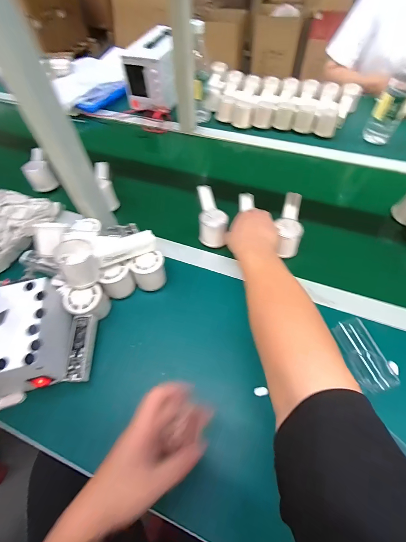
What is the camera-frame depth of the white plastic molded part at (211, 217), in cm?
54.3
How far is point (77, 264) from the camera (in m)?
0.371
